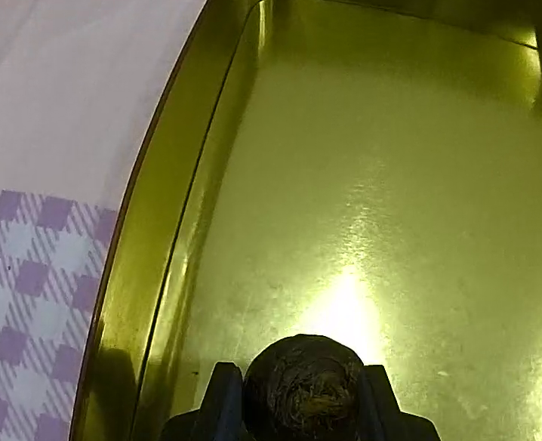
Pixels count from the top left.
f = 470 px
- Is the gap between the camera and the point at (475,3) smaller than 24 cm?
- yes
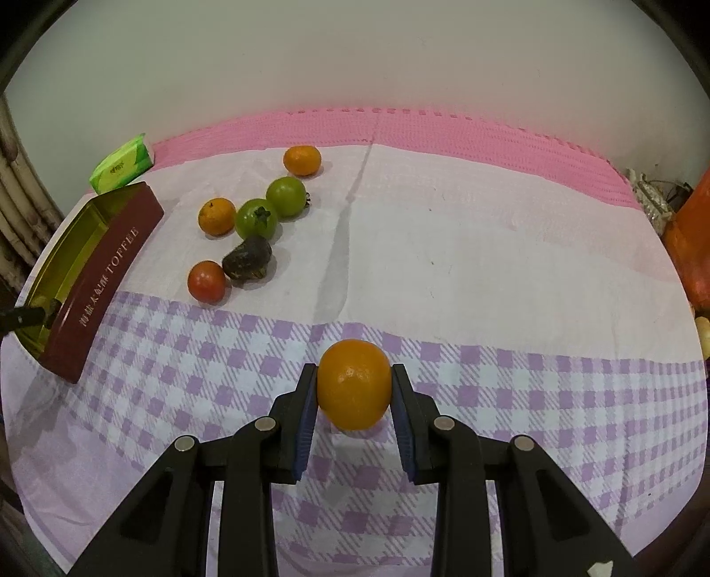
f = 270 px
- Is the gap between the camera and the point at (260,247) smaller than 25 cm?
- yes
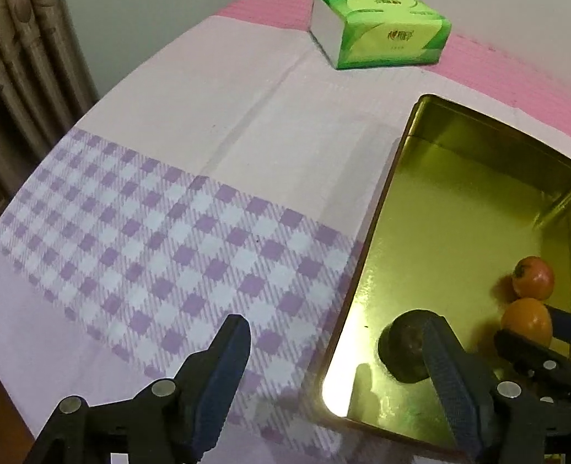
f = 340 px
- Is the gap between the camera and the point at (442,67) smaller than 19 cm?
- no
